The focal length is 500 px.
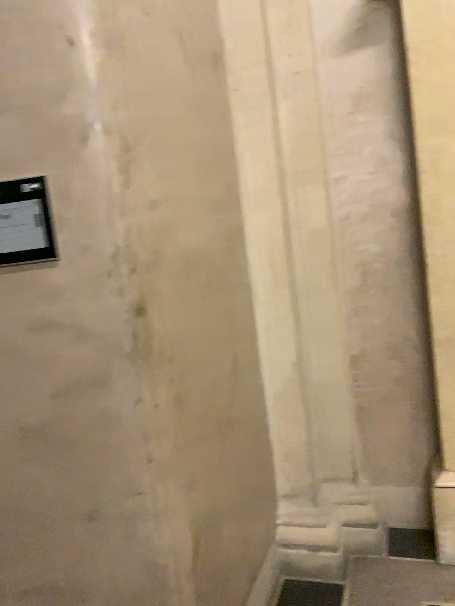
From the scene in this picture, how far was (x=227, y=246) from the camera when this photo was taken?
210 cm

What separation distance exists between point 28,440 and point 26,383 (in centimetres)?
15

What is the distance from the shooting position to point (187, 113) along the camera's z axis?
5.92 ft

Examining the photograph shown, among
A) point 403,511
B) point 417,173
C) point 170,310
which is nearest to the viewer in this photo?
point 170,310

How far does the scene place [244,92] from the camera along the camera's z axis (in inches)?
83.7

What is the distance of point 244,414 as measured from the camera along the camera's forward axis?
2113 millimetres

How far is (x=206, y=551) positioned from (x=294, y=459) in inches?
30.9

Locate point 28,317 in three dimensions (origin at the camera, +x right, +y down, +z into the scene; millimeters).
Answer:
(-508, 54, 1294)

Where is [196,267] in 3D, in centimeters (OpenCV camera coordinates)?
(-10, -10, 176)

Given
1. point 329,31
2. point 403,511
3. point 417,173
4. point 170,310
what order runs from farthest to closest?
point 403,511 > point 329,31 > point 417,173 > point 170,310

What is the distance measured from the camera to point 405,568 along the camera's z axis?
2199mm

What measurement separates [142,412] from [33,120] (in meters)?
0.78

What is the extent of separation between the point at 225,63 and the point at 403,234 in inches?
43.3

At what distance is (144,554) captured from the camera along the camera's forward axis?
4.33 ft

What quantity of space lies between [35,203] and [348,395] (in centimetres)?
180

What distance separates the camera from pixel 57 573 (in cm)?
136

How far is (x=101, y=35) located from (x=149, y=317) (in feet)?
2.41

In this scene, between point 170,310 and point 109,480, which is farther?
point 170,310

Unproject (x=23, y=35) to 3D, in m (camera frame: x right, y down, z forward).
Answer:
(-0.49, -0.63, 1.23)

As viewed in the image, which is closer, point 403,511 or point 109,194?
point 109,194

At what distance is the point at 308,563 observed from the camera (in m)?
2.20

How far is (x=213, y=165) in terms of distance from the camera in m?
2.04
